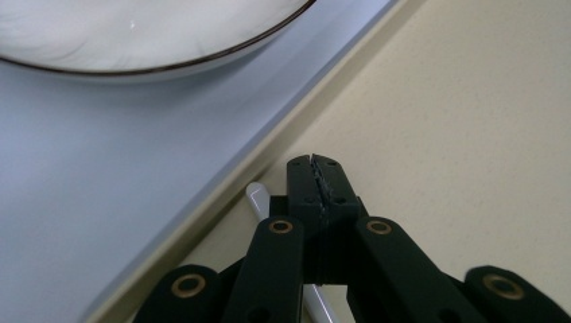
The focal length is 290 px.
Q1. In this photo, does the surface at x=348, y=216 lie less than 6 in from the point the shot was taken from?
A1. Yes.

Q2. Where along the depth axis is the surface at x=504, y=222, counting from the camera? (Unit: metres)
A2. 0.120 m.

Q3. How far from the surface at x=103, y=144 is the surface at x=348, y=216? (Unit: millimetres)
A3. 102 mm.

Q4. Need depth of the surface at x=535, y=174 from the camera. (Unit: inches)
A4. 5.0 in.

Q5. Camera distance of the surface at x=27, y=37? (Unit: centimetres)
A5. 11.5 cm.

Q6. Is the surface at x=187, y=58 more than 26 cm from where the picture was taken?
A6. No.

